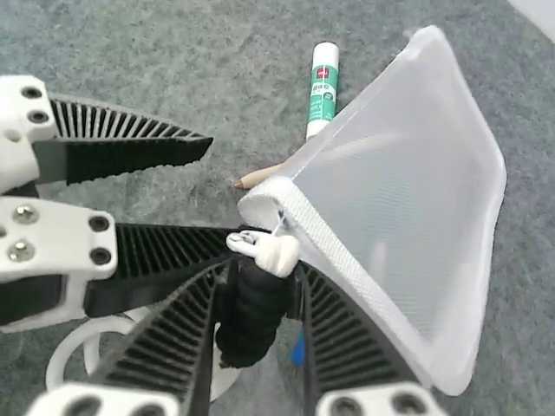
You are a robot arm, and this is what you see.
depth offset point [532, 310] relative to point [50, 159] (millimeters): 128
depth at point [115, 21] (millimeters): 297
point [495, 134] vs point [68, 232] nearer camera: point [68, 232]
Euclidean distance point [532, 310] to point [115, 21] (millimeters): 367
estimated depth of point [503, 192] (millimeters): 295
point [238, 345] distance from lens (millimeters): 133
